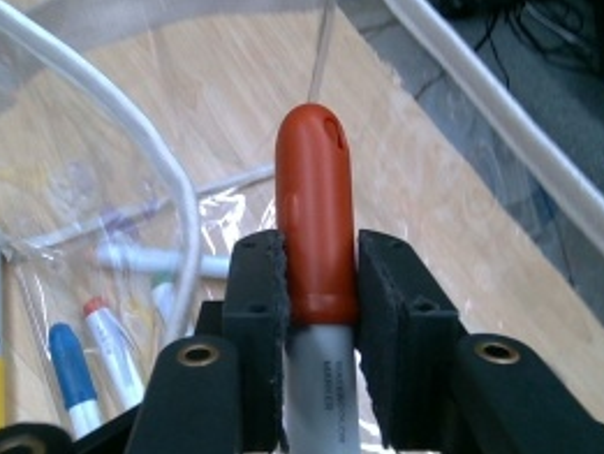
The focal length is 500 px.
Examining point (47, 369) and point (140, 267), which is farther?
point (140, 267)

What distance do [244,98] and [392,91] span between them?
133mm

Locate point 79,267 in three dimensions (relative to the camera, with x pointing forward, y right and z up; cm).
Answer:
(29.8, -13.5, -2.5)

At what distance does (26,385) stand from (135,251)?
94 mm

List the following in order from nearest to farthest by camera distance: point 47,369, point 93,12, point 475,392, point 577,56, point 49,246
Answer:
point 475,392, point 93,12, point 47,369, point 49,246, point 577,56

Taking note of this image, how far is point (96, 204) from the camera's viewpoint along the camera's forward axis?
32.1 centimetres

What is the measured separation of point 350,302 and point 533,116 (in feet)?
5.270

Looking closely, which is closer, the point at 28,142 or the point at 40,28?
the point at 40,28

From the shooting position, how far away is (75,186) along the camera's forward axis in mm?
324

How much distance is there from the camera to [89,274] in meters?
0.298

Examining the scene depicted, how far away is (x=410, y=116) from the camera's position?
1.417ft

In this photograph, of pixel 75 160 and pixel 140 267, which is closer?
pixel 140 267

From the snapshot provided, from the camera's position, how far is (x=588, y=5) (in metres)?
1.817

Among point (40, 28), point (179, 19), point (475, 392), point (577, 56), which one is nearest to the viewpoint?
point (475, 392)

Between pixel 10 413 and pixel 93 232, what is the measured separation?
0.111 meters

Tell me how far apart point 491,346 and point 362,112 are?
367 millimetres

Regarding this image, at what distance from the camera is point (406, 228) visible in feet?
1.226

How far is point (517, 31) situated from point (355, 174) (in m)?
1.601

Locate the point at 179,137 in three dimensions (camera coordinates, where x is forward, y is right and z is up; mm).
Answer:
(363, -90, 65)

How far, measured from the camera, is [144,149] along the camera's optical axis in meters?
0.122

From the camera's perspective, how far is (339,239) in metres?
0.103

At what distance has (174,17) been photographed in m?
0.229

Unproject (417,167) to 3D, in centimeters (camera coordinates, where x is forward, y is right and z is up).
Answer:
(40.6, 9.1, 4.7)
